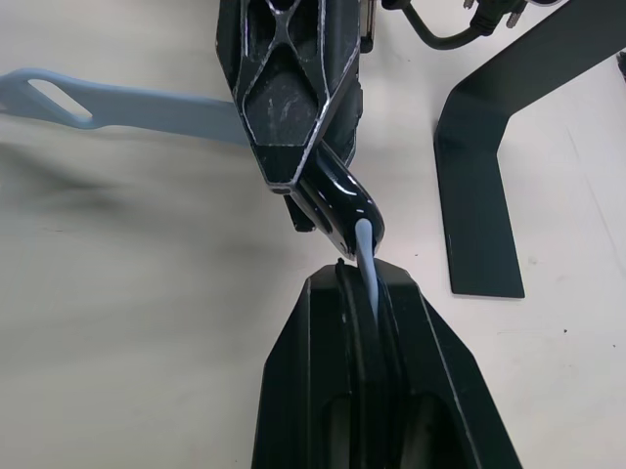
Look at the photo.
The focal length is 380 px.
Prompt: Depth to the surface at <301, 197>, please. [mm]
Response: Approximately 84 millimetres.

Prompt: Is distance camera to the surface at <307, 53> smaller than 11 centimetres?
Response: Yes.

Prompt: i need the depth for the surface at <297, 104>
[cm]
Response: Approximately 7.4 centimetres.

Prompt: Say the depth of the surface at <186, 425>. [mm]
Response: Approximately 123 millimetres.

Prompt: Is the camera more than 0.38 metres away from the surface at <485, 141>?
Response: No.

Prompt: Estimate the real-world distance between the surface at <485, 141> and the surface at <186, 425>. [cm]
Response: Approximately 22.1 centimetres.

